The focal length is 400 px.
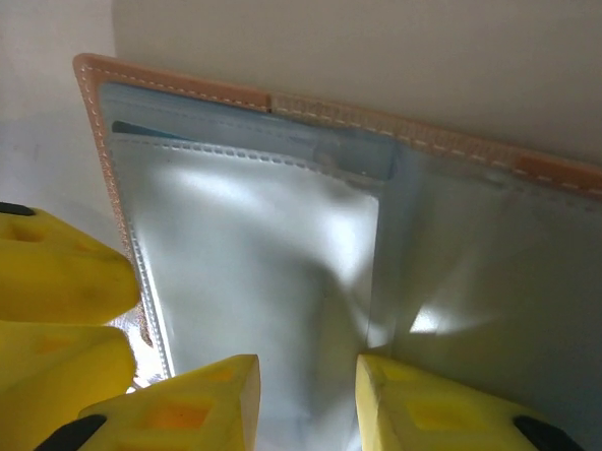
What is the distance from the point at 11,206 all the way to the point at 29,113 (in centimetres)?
4.0

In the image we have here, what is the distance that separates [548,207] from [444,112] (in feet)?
0.068

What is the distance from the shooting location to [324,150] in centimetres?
6.8

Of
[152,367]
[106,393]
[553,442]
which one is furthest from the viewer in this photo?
[152,367]

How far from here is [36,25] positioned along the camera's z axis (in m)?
0.113

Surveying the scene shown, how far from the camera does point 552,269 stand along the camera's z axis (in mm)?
60

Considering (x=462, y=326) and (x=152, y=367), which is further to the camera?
(x=152, y=367)

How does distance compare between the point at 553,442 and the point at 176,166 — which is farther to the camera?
the point at 176,166

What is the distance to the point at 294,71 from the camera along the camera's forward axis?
7.3 centimetres

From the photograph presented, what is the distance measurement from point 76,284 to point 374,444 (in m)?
0.084

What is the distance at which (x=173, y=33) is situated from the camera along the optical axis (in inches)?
3.37

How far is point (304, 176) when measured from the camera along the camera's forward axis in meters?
0.071

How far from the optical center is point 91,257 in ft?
0.347

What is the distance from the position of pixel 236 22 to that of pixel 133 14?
0.030 m

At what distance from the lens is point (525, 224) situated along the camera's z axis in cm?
6.0

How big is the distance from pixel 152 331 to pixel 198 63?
93 millimetres

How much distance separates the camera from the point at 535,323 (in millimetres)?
65

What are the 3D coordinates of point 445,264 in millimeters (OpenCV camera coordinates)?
(26, 7, 70)

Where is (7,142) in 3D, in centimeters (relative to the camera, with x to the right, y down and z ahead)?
(-11.6, -3.3, 15.8)

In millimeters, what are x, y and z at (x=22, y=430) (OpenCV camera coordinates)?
(-46, 34, 66)

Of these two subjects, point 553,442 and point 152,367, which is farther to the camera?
point 152,367

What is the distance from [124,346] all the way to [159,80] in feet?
0.193

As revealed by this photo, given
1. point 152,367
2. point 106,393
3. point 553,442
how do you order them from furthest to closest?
point 152,367
point 106,393
point 553,442
